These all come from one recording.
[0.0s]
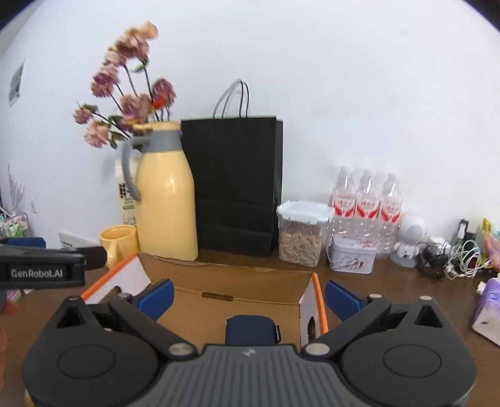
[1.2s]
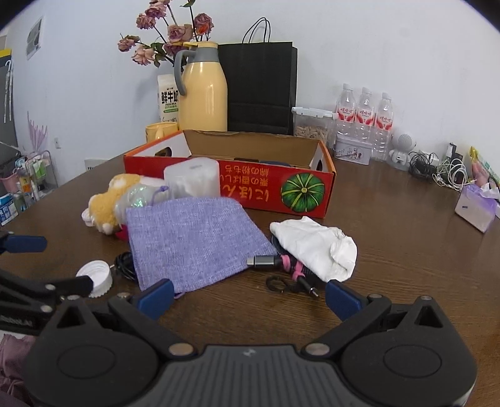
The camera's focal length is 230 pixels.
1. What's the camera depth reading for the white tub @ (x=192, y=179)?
24.7cm
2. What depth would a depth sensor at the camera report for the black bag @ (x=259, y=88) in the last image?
59.1cm
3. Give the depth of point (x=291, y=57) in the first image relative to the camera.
48.2cm
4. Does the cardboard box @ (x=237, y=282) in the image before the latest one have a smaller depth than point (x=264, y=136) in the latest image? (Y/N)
Y
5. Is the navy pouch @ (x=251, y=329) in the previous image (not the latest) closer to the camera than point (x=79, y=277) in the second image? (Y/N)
N
